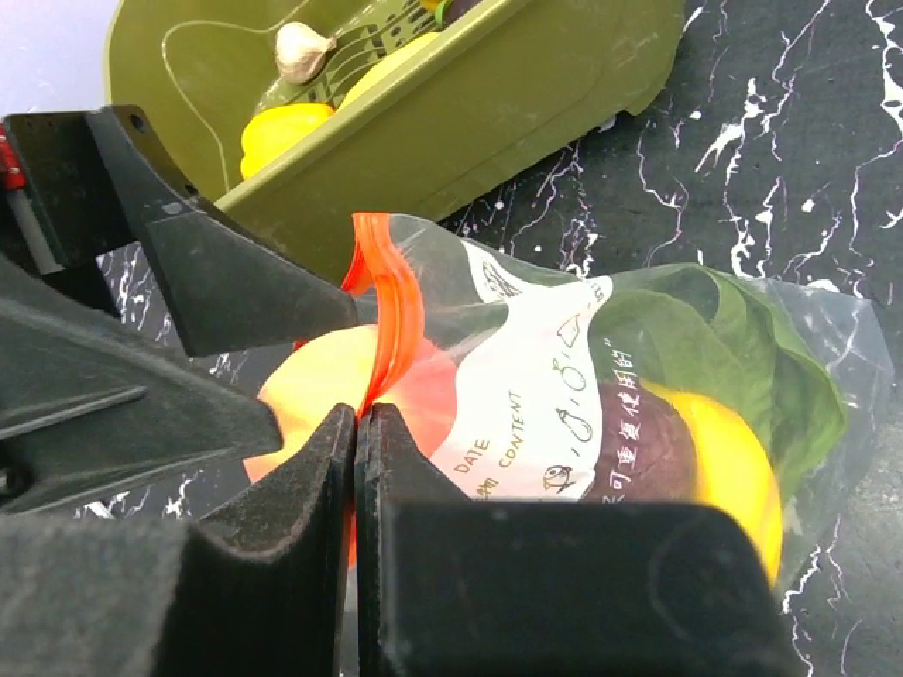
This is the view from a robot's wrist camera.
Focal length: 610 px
For alignment with the olive-green tub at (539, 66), what lateral step should the arm take? Answer: right by 91 millimetres
How much does the wrist need to advance for the fingertips to be even with the olive-green tub? Answer: 240 millimetres
